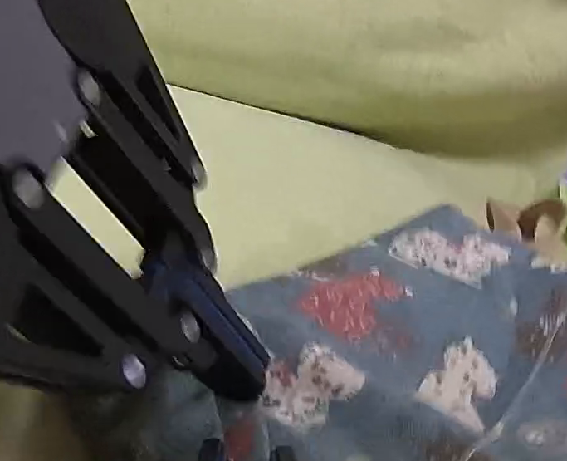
Which is the more faraway one, the spot at (170, 31) or the spot at (412, 377)?
Answer: My answer is the spot at (170, 31).
Depth of the spot at (373, 71) from the viewer? In centimetres, please. A rough figure will do.
Answer: Close to 58 cm.
The spot at (46, 419) — depth? In centimetres, please. A rough figure will do.
Answer: I'd say 18 cm.
Which sits closer to the camera, the spot at (218, 130) or the spot at (2, 243), in this frame?
Answer: The spot at (2, 243) is nearer the lens.
What's the distance from my viewpoint to the spot at (310, 29)? In centimetres, please. A rough figure will do.
Answer: Somewhere near 57 cm.
